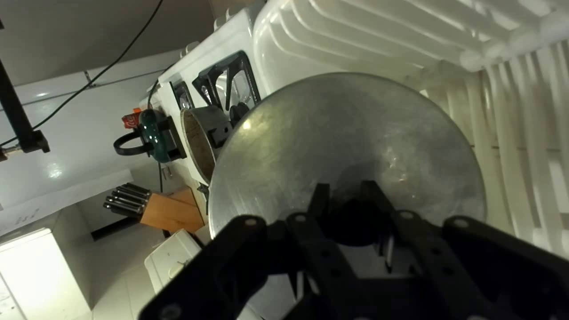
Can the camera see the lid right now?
Yes.
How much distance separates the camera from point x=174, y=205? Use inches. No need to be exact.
About 51 inches.
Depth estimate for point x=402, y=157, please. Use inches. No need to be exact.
About 6 inches.
